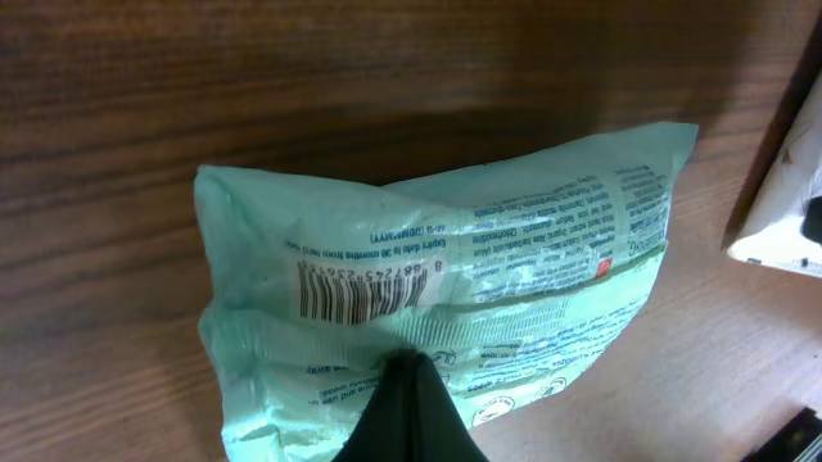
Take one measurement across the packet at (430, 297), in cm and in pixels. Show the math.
Physical size ≈ 11.4 cm
Opposite edges: (202, 319), (655, 276)
Size in the image = √((655 - 202)² + (319 - 276)²) = 455 px
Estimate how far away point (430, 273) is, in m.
0.086
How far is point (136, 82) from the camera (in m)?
0.073
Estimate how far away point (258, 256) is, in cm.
7.9
